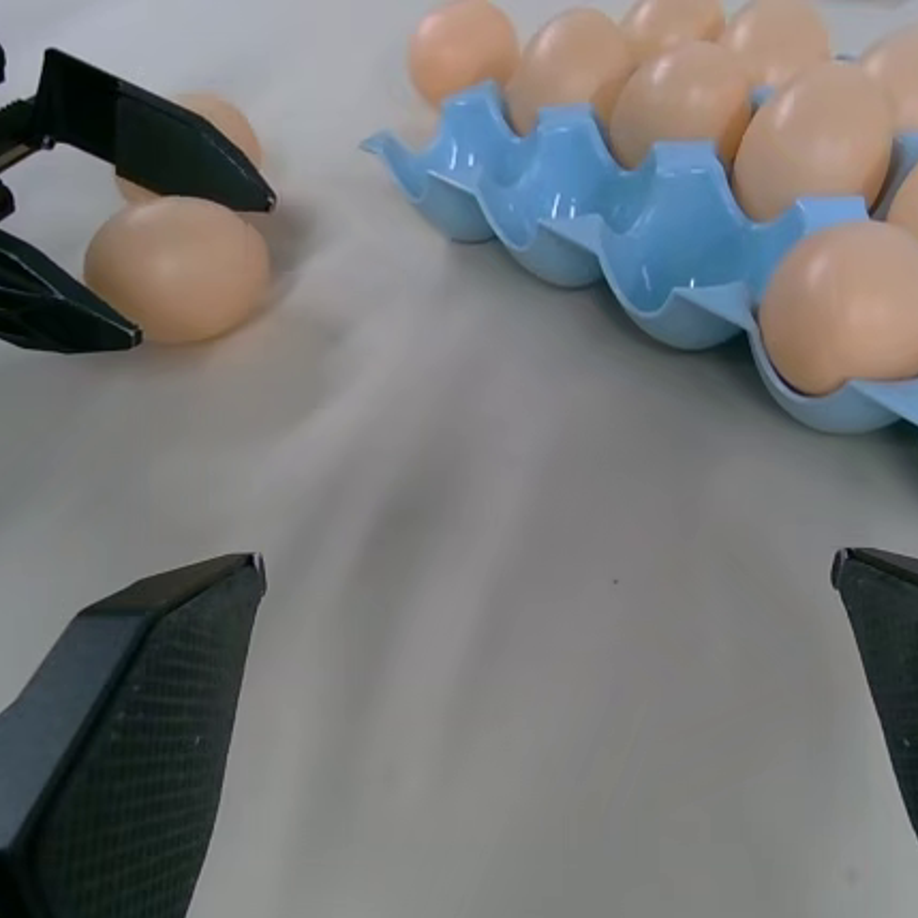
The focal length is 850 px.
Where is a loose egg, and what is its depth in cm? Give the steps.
Pixel: (176, 266)
Edge pixels: (84, 271), (270, 271)
Apparent span = 270 - 84 = 186 px
Real span ≈ 5.2 cm
Depth = focal length * real span / apparent span = 850 * 5.2 / 186 = 23.8 cm
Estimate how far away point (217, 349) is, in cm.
25.9
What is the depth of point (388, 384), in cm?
23.9
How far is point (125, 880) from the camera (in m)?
0.065
